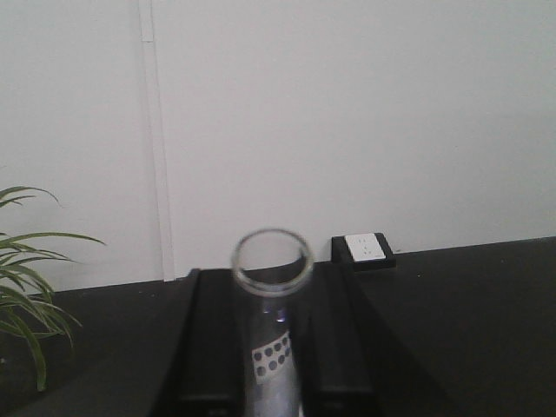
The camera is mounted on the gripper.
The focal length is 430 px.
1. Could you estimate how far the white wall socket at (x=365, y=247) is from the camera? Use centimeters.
about 111.5 centimeters
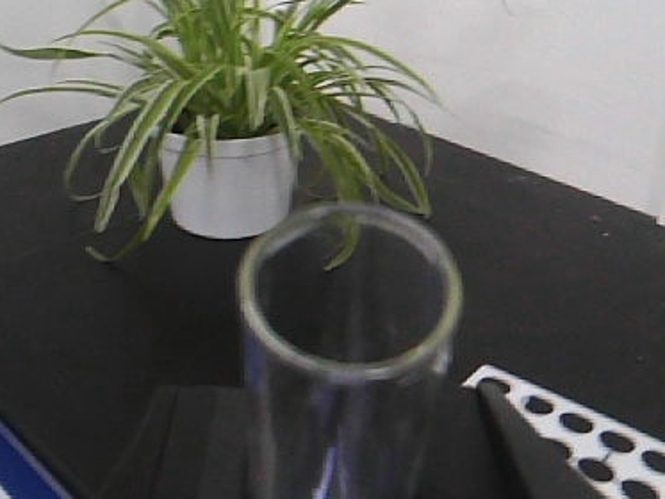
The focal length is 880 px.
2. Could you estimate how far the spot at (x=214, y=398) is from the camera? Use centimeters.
about 12.0 centimeters
